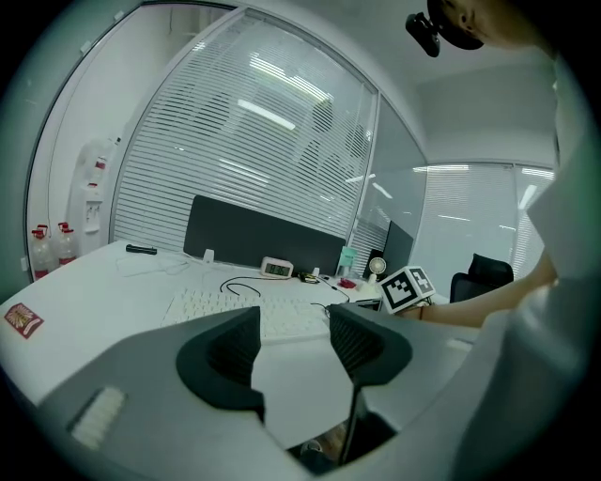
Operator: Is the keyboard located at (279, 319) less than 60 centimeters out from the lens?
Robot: yep
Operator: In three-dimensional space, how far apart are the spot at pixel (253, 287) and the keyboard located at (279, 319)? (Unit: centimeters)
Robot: approx 19.0 centimeters
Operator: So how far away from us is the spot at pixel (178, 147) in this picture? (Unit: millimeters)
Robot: 409 millimeters.
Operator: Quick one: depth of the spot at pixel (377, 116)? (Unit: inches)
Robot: I'd estimate 33.6 inches.
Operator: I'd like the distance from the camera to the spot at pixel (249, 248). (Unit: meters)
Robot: It's 0.579 meters away.
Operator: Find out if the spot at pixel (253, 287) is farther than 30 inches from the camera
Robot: nope
